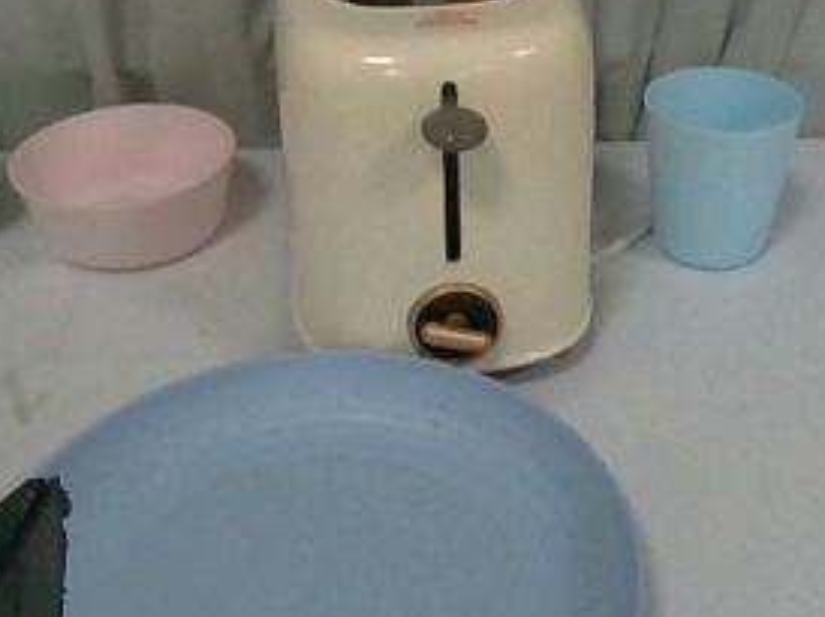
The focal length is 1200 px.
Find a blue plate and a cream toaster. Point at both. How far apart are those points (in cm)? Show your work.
Blue plate: at (353, 615), depth ≈ 41.2 cm
Cream toaster: at (441, 118), depth ≈ 44.5 cm
Difference across the image ≈ 17.6 cm
Depth difference = 44.5 - 41.2 = 3.3 cm
Straight-line distance = √(difference across the image² + depth difference²) = √(17.6² + 3.3²) = 17.9 cm
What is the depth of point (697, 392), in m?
0.524
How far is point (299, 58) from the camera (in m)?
0.471
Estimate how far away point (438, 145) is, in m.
0.444
